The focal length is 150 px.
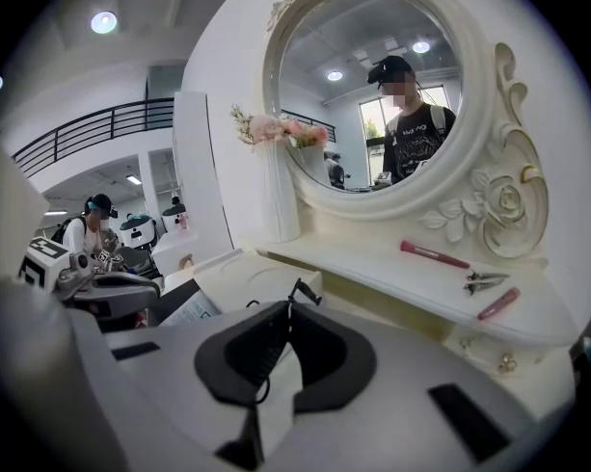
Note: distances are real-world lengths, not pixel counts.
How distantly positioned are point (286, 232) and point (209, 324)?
28.1 cm

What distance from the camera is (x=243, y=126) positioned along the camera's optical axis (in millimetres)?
275

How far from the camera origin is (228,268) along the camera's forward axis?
0.969 ft

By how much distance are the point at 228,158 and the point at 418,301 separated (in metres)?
0.917

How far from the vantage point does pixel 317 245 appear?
309 mm

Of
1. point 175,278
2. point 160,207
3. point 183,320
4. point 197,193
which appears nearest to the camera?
point 183,320

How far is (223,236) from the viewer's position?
1106mm

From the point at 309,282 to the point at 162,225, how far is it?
3229mm

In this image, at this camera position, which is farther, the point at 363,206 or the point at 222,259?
the point at 222,259

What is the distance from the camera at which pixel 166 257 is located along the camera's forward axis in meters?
0.829

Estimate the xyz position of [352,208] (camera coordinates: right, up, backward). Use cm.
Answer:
(11.1, 5.3, -27.0)

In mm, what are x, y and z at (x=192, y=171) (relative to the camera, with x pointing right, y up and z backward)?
(-742, 461, -861)

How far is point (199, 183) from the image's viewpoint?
91.1 centimetres

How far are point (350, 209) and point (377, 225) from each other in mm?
61

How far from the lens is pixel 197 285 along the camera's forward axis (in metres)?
0.265

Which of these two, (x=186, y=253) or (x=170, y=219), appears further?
(x=170, y=219)

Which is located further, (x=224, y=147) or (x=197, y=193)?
(x=197, y=193)

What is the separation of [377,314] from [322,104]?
4.896 meters

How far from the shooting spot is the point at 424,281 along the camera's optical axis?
5.67 inches

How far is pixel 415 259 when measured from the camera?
19.2 cm

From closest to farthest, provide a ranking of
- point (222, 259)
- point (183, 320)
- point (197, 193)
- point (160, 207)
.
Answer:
point (183, 320) < point (222, 259) < point (197, 193) < point (160, 207)

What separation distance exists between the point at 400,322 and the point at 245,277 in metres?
0.276

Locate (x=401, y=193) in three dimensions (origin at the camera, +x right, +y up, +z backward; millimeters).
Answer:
(167, 67, -195)
